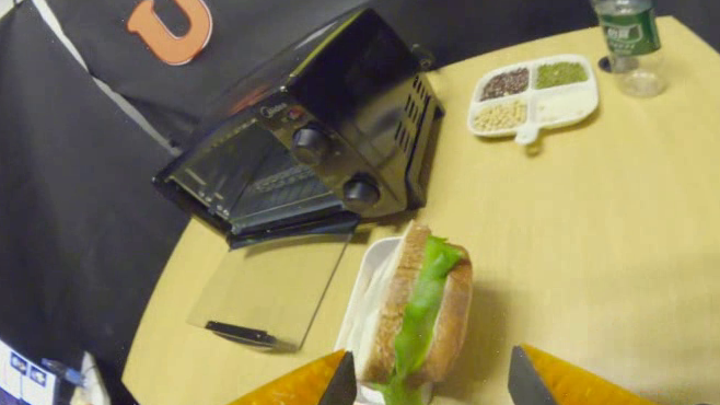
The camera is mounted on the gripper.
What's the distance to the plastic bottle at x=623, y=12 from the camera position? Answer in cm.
around 21.4 cm
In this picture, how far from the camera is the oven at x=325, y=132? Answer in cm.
around 28.2 cm
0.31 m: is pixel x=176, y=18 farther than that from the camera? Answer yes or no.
yes
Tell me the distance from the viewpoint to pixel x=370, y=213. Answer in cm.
around 36.6 cm
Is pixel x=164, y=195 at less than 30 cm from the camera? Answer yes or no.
no
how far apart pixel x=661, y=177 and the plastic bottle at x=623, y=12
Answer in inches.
around 7.3 in
